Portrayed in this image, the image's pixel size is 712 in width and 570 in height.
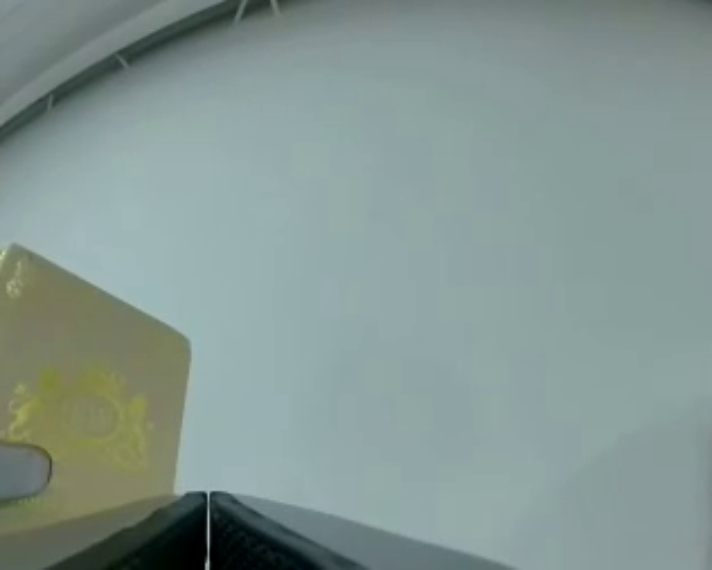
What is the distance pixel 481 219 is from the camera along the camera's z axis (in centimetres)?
63.6

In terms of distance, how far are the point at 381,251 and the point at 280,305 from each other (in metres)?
0.20

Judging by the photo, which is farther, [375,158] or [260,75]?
[260,75]

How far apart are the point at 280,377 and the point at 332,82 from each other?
2.483 feet

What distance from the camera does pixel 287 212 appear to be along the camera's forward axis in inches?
27.44

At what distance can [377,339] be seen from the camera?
0.56 metres

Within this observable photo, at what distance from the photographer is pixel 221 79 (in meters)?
0.95

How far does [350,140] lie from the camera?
0.76 metres

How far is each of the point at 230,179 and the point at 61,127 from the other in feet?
3.65

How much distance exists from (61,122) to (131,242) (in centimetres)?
104.0

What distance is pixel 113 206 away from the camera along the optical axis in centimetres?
79.5

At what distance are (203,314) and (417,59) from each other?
32.41 inches

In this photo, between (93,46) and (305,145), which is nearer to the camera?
(305,145)

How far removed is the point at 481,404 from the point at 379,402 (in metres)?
0.15

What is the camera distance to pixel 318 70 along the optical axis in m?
0.89

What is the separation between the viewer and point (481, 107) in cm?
75.5

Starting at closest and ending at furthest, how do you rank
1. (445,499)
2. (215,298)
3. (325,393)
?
1. (445,499)
2. (325,393)
3. (215,298)

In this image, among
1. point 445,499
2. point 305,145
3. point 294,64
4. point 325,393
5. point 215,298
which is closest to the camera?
point 445,499

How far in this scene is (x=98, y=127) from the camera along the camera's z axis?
99.5cm

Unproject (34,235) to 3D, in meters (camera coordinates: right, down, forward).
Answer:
(-1.051, -0.209, 0.809)

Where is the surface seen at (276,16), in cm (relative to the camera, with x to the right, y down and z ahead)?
(-20.6, -97.6, 107.8)

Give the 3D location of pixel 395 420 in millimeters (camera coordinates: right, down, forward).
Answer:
(66, 195, 502)
